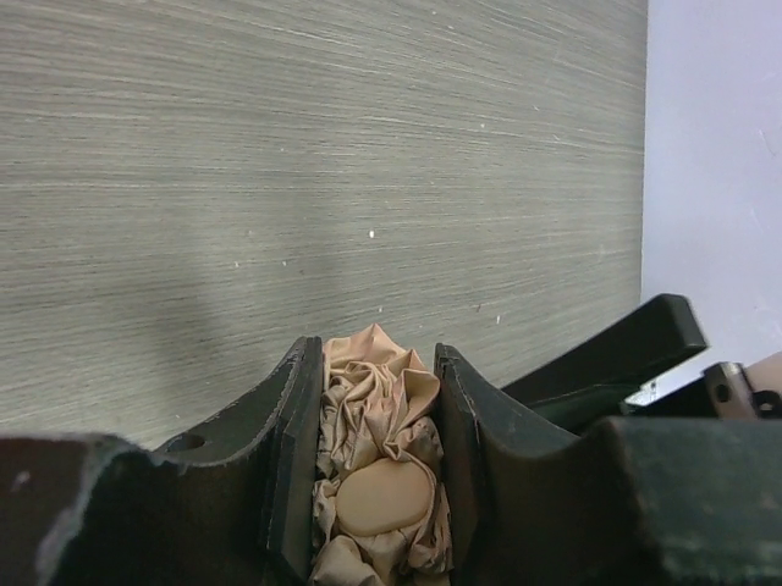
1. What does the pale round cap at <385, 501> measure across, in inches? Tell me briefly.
Around 0.6 inches across.
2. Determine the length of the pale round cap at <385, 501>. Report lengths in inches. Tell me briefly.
Approximately 0.9 inches.
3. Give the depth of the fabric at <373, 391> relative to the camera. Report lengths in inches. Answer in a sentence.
Its depth is about 5.0 inches.
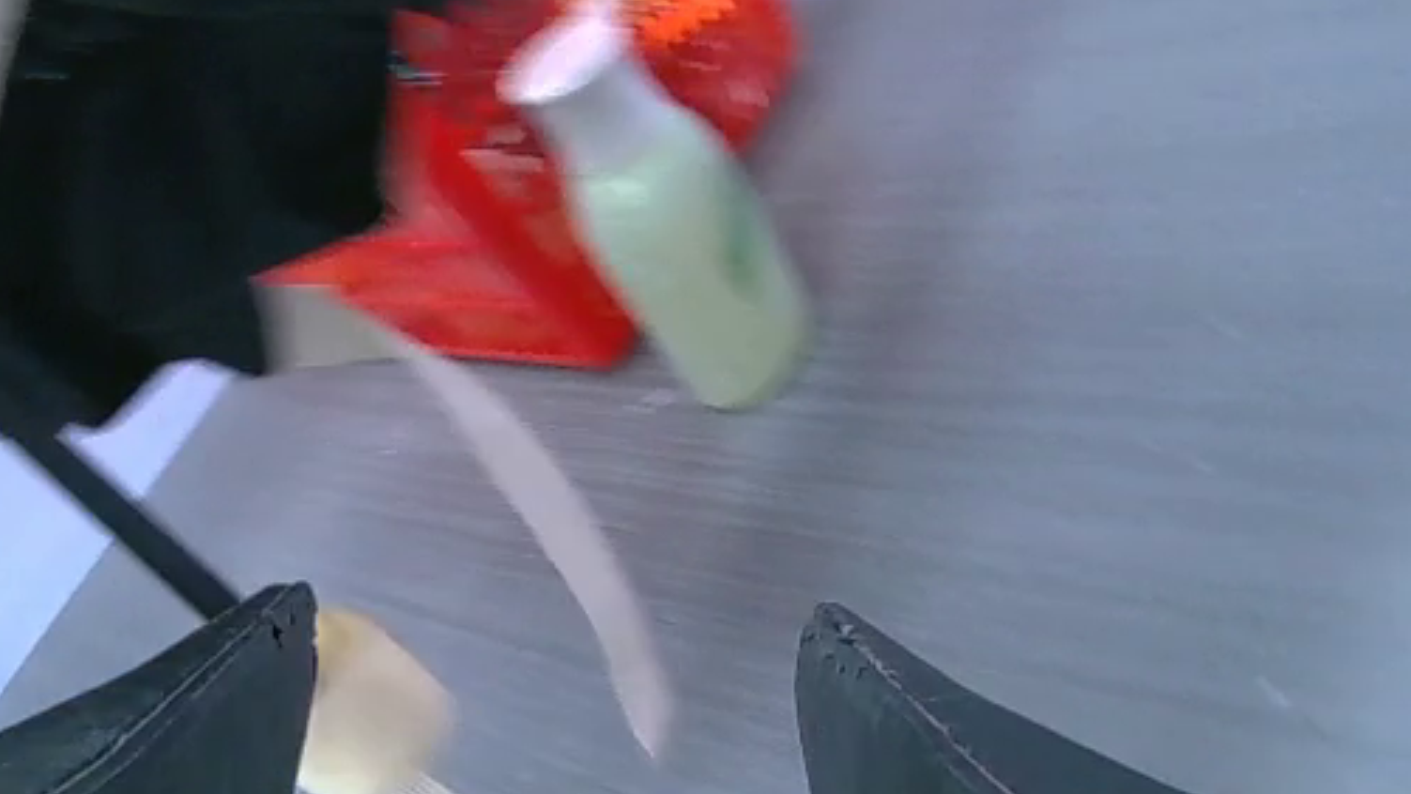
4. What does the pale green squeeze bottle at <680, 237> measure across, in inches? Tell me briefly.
Around 2.9 inches across.
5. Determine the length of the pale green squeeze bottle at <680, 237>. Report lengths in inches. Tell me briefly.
Approximately 7.4 inches.
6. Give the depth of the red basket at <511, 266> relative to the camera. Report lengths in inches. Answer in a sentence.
Its depth is about 20.5 inches.
